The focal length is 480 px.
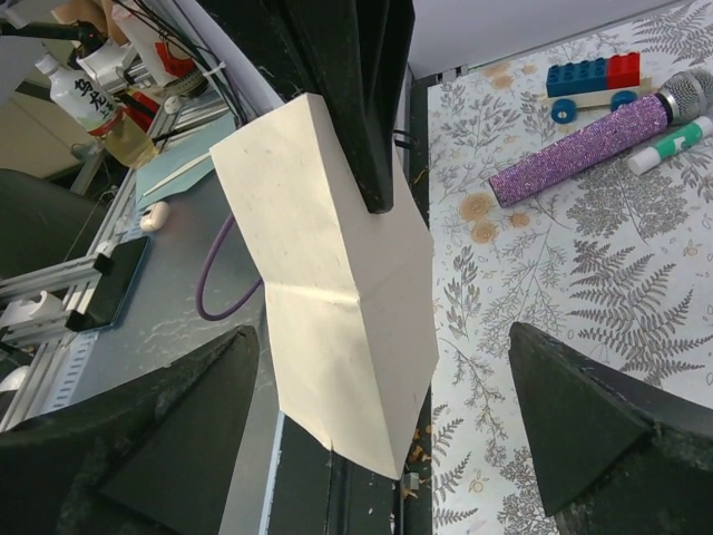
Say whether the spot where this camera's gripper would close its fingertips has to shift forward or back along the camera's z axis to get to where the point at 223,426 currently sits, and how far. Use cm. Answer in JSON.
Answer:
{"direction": "back", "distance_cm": 3.2}

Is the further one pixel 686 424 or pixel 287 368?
pixel 287 368

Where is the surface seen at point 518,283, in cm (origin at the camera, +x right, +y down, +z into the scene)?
(15.8, 1.6, 46.0)

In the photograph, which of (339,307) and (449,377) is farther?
(449,377)

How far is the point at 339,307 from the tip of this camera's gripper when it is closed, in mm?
22

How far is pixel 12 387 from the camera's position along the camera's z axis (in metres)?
0.768

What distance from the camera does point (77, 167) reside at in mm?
2684

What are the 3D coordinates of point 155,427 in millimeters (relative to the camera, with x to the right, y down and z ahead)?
(-35, 28, 85)

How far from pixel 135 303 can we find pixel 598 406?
727 millimetres

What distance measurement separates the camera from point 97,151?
101.80 inches

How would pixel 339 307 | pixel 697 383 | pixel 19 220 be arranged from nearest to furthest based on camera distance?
pixel 339 307 < pixel 697 383 < pixel 19 220

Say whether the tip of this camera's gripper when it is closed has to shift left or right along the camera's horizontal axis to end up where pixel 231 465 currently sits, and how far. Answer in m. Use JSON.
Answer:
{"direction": "left", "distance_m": 0.040}

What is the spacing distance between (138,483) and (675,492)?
0.080 meters

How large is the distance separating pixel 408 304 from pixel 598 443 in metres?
0.112

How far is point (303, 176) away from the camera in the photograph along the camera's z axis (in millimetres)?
158

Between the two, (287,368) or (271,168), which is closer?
(271,168)

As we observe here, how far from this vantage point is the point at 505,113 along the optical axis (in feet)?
1.998

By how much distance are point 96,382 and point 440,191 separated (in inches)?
20.08

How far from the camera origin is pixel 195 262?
70.6cm

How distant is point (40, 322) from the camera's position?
765 millimetres

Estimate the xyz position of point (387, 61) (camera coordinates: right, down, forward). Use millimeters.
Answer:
(12, -76, 179)

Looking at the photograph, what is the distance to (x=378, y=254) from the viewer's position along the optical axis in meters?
0.173

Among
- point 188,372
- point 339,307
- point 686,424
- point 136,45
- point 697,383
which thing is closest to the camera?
point 686,424

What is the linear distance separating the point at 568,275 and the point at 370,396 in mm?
341

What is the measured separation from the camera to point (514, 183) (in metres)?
0.494

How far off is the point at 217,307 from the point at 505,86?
18.88 inches

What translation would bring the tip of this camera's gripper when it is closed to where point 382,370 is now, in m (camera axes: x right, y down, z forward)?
(0.001, 0.015, 0.016)
